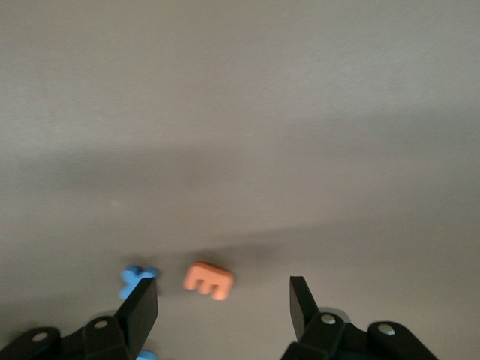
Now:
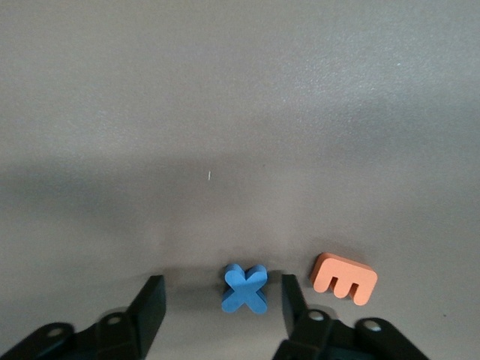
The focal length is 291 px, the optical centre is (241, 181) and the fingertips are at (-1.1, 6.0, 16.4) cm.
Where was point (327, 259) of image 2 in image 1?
[198, 266]
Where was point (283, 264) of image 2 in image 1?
[165, 267]
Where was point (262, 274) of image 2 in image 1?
[149, 273]
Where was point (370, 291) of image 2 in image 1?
[226, 290]
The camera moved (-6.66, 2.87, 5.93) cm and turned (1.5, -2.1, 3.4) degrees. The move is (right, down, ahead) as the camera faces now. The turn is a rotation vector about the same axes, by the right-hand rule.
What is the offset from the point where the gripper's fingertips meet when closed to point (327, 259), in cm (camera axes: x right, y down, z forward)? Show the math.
Match in image 1: (198, 266)
Lens distortion: small
Without the rotation = (198, 266) rotated by (-1.5, 2.1, -3.4) degrees = (214, 276)
Shift in x = 214 - 327 = -113 px
Pixels from centre = 214 - 241 = -27 px
Depth = (focal length × move right - pixels from centre × move ahead) / shift = (291 × (-6.66) - (-27) × 5.93) / (-113) = (-1938.06 - (-160.11)) / (-113) = -1777.95 / (-113) = 15.7 cm
Right of the camera = (x - centre x) × depth / focal length = (327 - 241) × 15.7 / 291 = 4.6 cm
Down from the camera = (y - centre y) × depth / focal length = (259 - 181) × 15.7 / 291 = 4.2 cm
Offset = (right, down, depth) - fingertips = (4.6, 4.2, 15.7) - (-1.1, 6.0, 16.4) = (5.7, -1.8, -0.7) cm
Would closing now pinch that exact spot? no
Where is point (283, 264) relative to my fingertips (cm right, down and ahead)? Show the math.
Match in image 1: (165, 267)
Lens distortion: small
Without the rotation = (165, 267) rotated by (-1.5, 2.1, -3.4) degrees = (181, 279)
Shift in x = 181 - 283 = -102 px
Pixels from centre = 181 - 241 = -60 px
Depth = (focal length × move right - pixels from centre × move ahead) / shift = (291 × (-6.66) - (-60) × 5.93) / (-102) = (-1938.06 - (-355.8)) / (-102) = -1582.26 / (-102) = 15.5 cm
Right of the camera = (x - centre x) × depth / focal length = (283 - 241) × 15.5 / 291 = 2.2 cm
Down from the camera = (y - centre y) × depth / focal length = (264 - 181) × 15.5 / 291 = 4.4 cm
Offset = (right, down, depth) - fingertips = (2.2, 4.4, 15.5) - (-1.1, 6.0, 16.4) = (3.3, -1.6, -0.9) cm
Would closing now pinch that exact spot? maybe
